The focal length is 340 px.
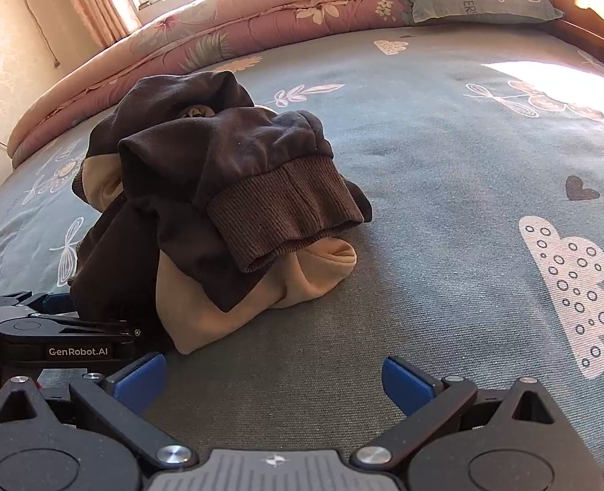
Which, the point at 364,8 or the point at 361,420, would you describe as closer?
the point at 361,420

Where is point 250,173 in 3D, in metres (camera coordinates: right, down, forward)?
(-0.028, -0.039, 0.181)

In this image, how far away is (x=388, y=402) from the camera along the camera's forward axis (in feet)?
0.541

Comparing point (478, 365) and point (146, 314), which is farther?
point (146, 314)

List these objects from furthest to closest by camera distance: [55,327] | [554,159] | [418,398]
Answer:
[554,159] > [55,327] > [418,398]

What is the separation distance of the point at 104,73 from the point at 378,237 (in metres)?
1.139

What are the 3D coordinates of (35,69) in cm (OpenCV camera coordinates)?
(-184.4, -134.3, 160.4)

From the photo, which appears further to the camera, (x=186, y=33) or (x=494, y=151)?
(x=186, y=33)

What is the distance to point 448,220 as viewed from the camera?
243 millimetres

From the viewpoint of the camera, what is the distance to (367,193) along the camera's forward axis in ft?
0.934

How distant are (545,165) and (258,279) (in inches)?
11.29

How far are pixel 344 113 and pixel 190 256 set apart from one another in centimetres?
31.2

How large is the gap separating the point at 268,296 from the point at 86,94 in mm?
1199

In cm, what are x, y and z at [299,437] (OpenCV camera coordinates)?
(0.0, 10.4, 16.3)

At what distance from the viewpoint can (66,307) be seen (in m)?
0.234

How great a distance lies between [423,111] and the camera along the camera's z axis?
37.0 cm

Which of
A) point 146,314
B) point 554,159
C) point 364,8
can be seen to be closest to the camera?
point 146,314

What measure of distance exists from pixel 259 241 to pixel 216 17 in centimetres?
93.8

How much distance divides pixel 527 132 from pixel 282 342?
1.118 feet

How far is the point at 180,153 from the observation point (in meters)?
0.181

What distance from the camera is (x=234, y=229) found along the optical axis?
0.567ft

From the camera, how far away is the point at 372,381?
0.575ft

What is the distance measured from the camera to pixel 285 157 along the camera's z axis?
0.192 metres
